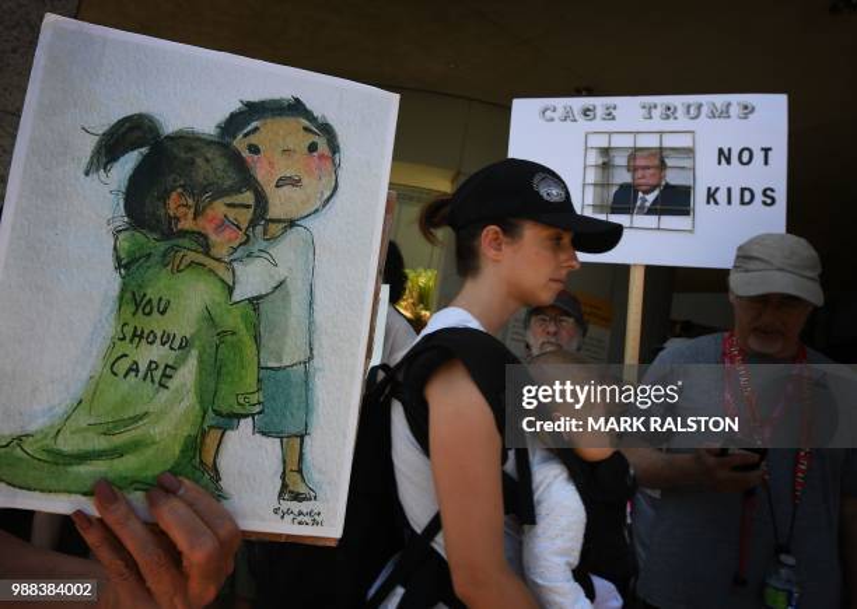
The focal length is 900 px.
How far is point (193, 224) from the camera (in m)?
1.05
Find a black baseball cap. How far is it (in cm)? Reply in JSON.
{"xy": [528, 203], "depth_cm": 140.5}
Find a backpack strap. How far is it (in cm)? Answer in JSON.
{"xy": [485, 380], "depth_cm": 123.6}
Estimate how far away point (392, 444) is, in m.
1.31
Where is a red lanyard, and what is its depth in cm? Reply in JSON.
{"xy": [762, 438], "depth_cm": 181.4}
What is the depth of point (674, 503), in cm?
184.8
